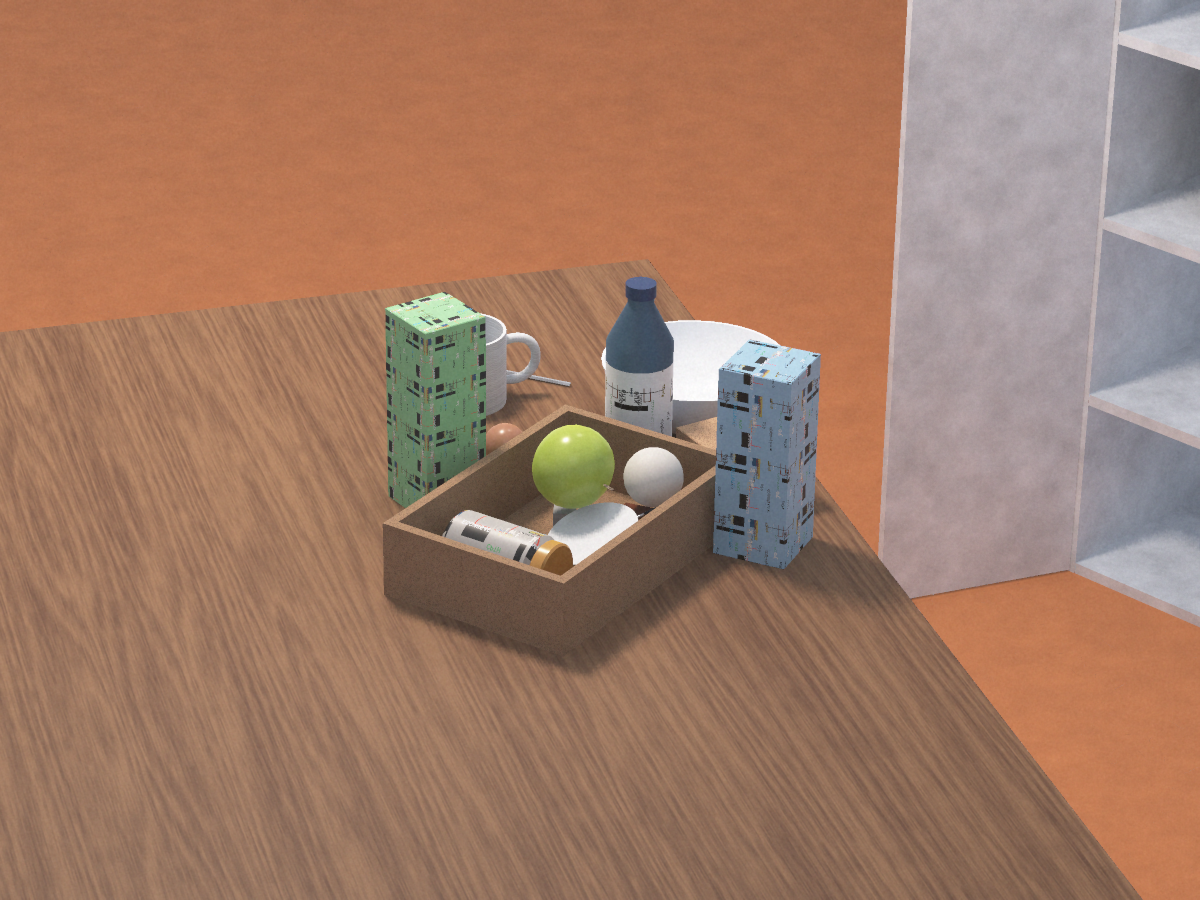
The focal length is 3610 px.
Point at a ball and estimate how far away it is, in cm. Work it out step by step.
Position in the image: (653, 476)
Edges: (628, 493), (676, 458)
Apparent span = √((676 - 628)² + (493 - 458)²) = 59 px
Physical span ≈ 5.5 cm
Distance = focal length · physical span / apparent span = 3610 · 5.5 / 59 = 336.5 cm
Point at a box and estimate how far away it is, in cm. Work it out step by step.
Position in the image: (433, 393)
Edges: (435, 294), (438, 486)
Apparent span = √((438 - 435)² + (486 - 294)²) = 192 px
Physical span ≈ 18.3 cm
Distance = focal length · physical span / apparent span = 3610 · 18.3 / 192 = 344.1 cm
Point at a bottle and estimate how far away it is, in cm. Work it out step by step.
Position in the image: (640, 362)
Edges: (638, 426), (641, 277)
Apparent span = √((641 - 638)² + (426 - 277)²) = 149 px
Physical span ≈ 14.7 cm
Distance = focal length · physical span / apparent span = 3610 · 14.7 / 149 = 356.2 cm
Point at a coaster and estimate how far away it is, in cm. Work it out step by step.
Position in the image: (592, 527)
Edges: (566, 543), (621, 504)
Apparent span = √((621 - 566)² + (543 - 504)²) = 67 px
Physical span ≈ 6.6 cm
Distance = focal length · physical span / apparent span = 3610 · 6.6 / 67 = 355.6 cm
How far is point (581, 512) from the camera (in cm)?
340.6
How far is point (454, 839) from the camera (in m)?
2.973
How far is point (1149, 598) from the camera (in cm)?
466.9
